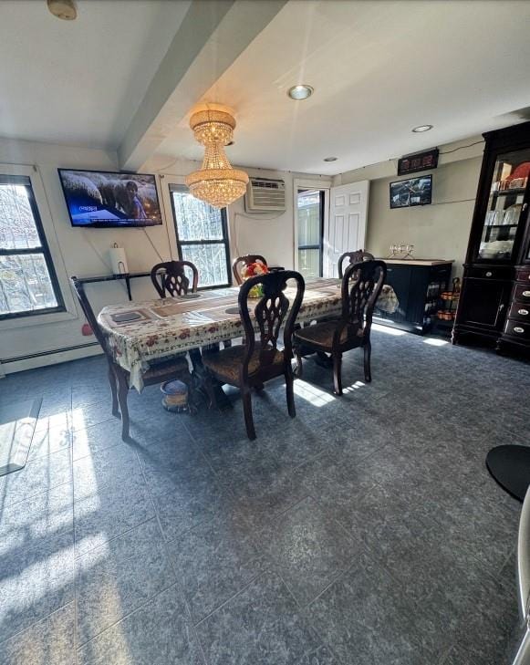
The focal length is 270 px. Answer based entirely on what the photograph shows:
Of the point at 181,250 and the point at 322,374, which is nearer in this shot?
the point at 322,374

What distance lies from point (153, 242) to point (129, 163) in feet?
2.84

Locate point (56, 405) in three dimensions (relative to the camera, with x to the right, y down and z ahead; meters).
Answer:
(-1.79, 0.63, 2.31)

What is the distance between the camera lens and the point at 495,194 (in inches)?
108

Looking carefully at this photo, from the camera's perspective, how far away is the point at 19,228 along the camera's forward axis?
2.78 meters

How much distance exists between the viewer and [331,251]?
496 cm

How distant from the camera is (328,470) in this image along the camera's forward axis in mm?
1527

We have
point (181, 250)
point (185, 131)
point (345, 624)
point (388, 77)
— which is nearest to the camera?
point (345, 624)

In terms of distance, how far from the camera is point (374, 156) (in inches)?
144

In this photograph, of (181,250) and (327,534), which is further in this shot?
(181,250)

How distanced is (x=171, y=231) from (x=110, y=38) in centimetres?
218

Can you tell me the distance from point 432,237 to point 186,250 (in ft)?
11.2

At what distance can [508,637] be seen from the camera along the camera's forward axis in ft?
2.82

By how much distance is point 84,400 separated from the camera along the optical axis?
2.36 m

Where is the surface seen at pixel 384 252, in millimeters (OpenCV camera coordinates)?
(1941, -1304, 4371)

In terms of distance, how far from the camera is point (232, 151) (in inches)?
127

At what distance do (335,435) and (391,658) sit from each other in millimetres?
1010

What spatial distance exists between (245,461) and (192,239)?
10.2 feet

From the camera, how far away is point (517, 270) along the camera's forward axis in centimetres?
261

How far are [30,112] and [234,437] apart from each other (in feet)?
9.66

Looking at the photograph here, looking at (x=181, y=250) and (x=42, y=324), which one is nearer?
(x=42, y=324)

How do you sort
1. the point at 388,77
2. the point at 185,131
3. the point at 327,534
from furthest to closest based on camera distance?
the point at 185,131
the point at 388,77
the point at 327,534

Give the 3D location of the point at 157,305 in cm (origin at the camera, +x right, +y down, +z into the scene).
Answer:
(-90, -23, 225)
